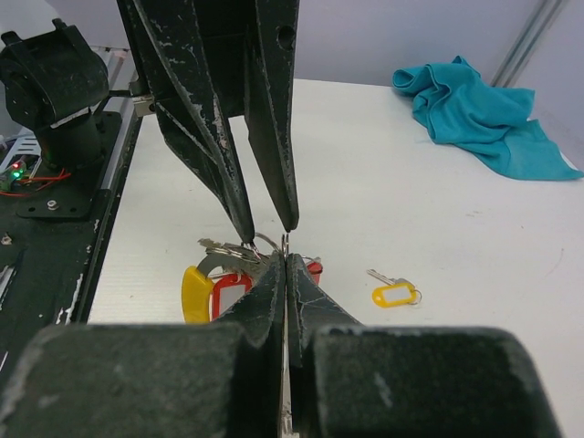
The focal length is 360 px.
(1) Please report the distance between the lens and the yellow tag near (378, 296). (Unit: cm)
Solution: 36.9 cm
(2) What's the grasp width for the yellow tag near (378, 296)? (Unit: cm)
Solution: 2.3 cm
